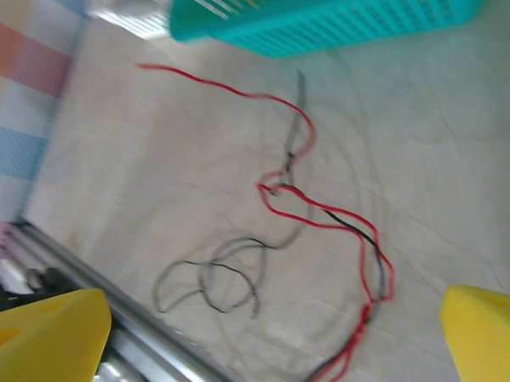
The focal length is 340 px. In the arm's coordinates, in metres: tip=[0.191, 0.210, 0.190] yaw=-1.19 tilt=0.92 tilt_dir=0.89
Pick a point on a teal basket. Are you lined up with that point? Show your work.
Teal basket: at (274, 15)
Where the gripper would land if lowered vertically: (407, 292)
Offset right in the image ≈ -0.037 m
Offset up in the image ≈ 0.171 m
Image right, in the arm's axes = (cos(yaw), sin(yaw)) = (cos(-1.19), sin(-1.19)) = (0.372, -0.928)
Image up, in the arm's axes = (-sin(yaw), cos(yaw)) = (0.928, 0.372)
Move = offset right × image right + offset up × image up = -0.037 × (0.372, -0.928) + 0.171 × (0.928, 0.372) = (0.145, 0.098) m
Target = tip + move = (0.191, 0.210) + (0.145, 0.098) = (0.336, 0.308) m
Distance to move = √(0.145² + 0.098²) = 0.175 m
Lined up (within 0.02 m)? 0.175 ≥ 0.02, so no
